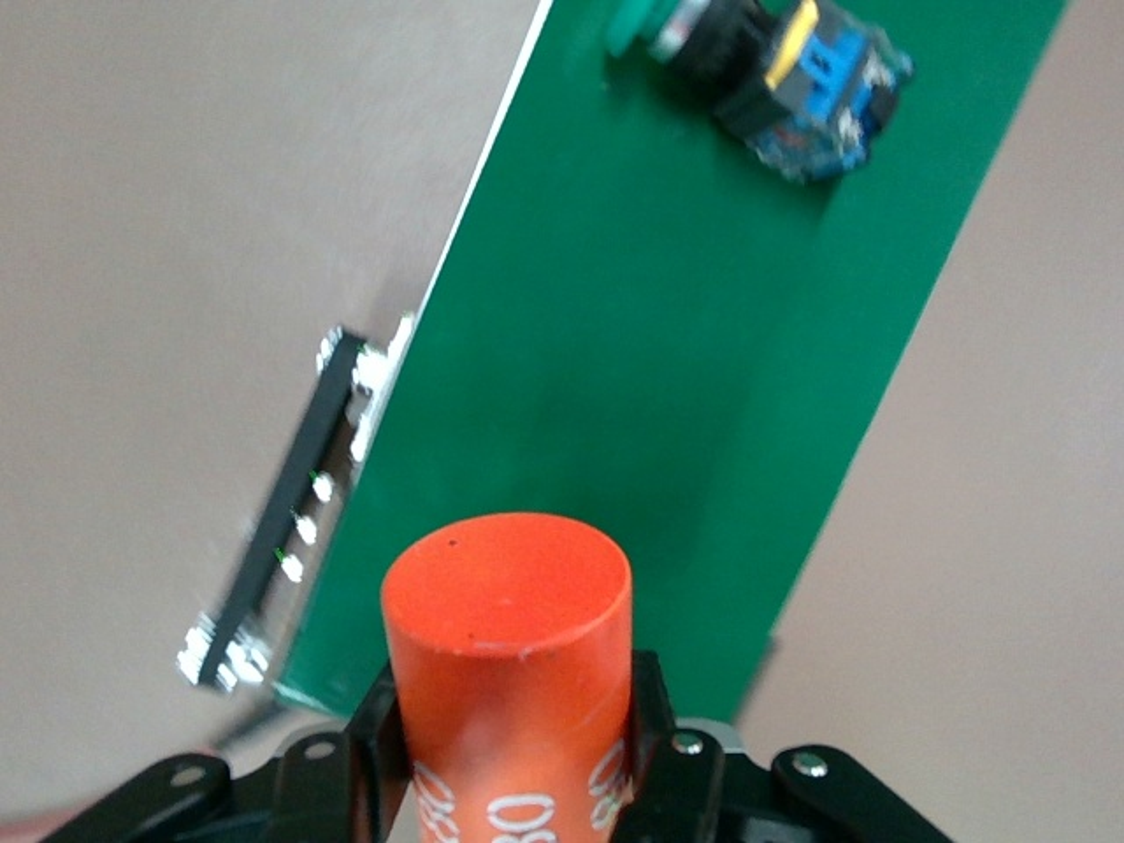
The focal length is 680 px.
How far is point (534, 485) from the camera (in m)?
0.215
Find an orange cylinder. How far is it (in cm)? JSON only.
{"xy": [511, 634], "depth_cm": 11.0}
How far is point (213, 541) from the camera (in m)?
0.273
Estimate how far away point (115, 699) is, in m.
0.278
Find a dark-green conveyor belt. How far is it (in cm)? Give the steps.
Location: (685, 369)
Opposite edges: (452, 244), (862, 437)
Size in pixels = √((862 − 452)² + (437 − 244)²) = 453 px
Real size ≈ 14.5 cm
Distance from the camera = focal length × real size ÷ size in pixels = 680 × 14.5 ÷ 453 = 21.8 cm
